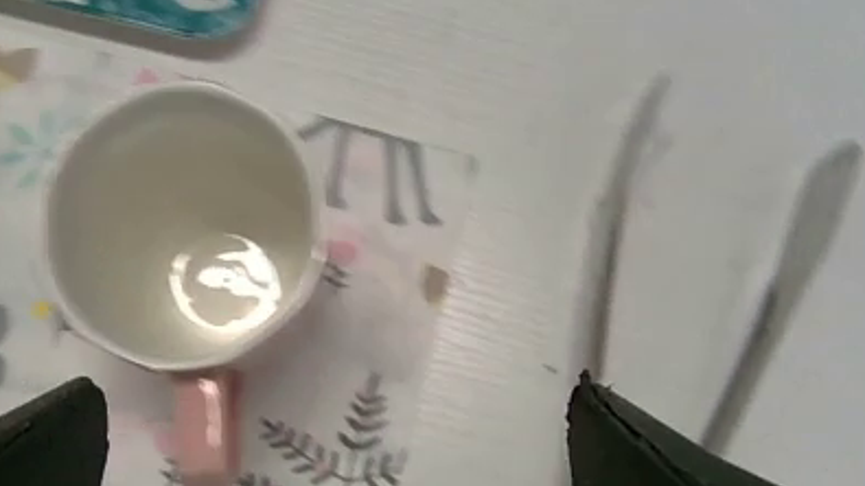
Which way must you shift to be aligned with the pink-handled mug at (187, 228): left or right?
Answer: left
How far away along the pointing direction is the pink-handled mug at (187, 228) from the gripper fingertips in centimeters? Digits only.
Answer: 10.0
